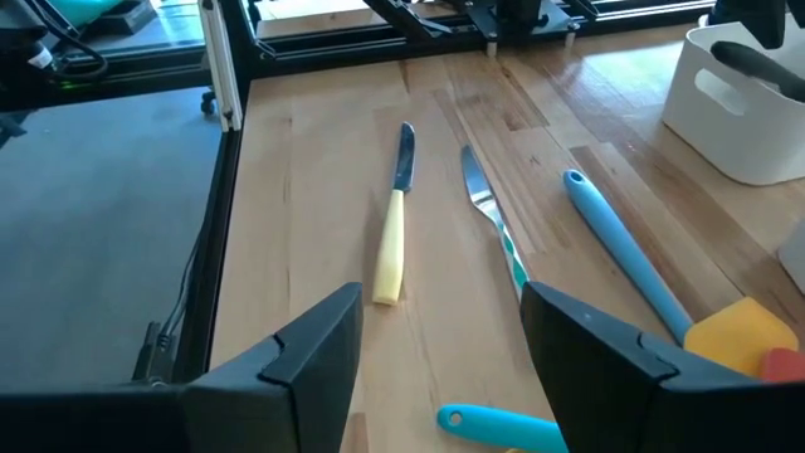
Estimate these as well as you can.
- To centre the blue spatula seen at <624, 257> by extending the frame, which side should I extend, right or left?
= right
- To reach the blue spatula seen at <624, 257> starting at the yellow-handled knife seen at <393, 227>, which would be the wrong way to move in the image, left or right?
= left
